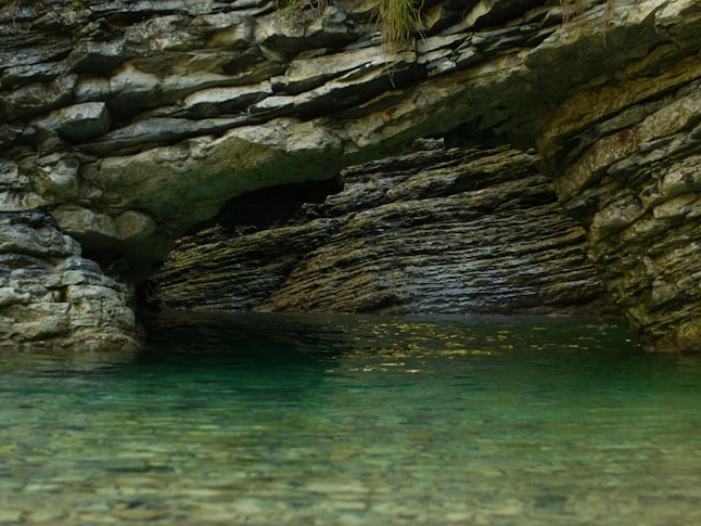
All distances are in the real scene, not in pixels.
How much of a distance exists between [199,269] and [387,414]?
12957 millimetres

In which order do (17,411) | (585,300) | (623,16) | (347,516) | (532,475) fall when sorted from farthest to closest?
(585,300) → (623,16) → (17,411) → (532,475) → (347,516)

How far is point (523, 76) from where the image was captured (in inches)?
301

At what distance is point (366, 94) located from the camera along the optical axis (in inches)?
318

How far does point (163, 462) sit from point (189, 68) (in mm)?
5629

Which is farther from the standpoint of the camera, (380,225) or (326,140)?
(380,225)

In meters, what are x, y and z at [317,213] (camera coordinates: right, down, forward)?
(-0.62, -0.95, 16.27)

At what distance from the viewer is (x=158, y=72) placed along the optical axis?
8.27 meters

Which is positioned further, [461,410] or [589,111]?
[589,111]

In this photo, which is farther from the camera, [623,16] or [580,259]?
[580,259]

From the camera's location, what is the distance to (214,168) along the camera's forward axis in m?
8.58

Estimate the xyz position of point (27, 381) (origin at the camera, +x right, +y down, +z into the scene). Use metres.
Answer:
(-2.15, 0.79, 5.87)

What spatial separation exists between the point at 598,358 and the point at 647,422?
3644 millimetres

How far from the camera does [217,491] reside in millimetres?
2887

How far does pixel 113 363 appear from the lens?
23.7 feet

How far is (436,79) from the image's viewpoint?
26.0ft

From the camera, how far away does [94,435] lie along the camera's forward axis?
3869mm

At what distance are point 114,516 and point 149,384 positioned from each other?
10.9 feet

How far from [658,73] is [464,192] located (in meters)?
7.48

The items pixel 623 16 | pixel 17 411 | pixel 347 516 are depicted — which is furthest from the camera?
pixel 623 16

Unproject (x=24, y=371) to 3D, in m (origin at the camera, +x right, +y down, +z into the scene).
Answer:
(-2.39, 0.79, 6.45)

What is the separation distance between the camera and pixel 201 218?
977 cm

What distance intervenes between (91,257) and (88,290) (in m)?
1.05
